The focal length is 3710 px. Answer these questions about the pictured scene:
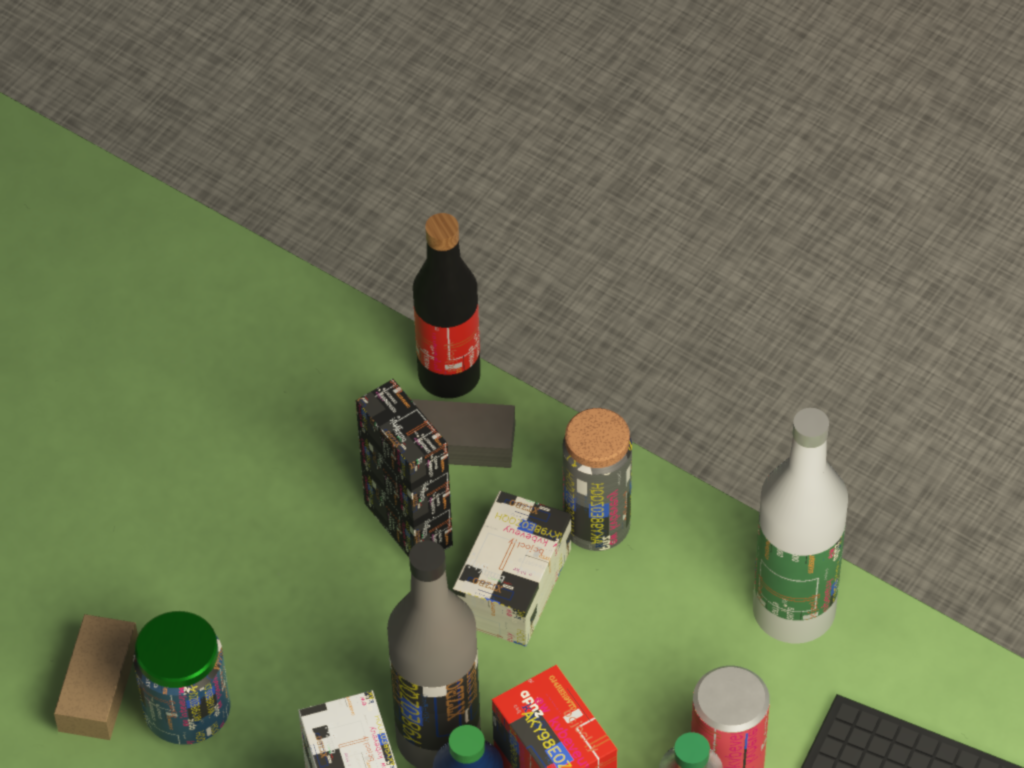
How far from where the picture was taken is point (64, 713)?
10.793 ft

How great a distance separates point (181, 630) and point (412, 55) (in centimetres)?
166.1

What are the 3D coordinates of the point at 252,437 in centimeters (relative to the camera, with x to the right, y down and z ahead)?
(-24.5, 5.0, 349.7)

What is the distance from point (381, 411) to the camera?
10.839 feet

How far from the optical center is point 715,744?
3.20m

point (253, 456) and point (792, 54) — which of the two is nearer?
point (253, 456)

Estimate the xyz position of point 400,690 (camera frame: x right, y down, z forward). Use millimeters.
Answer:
(-96, 264, 3196)

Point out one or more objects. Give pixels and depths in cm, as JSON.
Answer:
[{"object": "jar", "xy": [181, 678], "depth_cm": 321.7}, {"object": "box", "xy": [514, 566], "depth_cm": 333.9}]

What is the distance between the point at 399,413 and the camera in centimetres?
330.2

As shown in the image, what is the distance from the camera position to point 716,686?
10.481 feet

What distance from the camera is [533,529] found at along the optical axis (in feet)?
11.03

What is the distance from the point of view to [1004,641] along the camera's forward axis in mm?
4258

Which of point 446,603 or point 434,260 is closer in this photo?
point 446,603

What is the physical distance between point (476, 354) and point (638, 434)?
96.2 cm

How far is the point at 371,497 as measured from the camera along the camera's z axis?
3422mm

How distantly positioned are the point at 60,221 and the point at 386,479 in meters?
0.51

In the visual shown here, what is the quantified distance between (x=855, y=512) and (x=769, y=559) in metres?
1.11
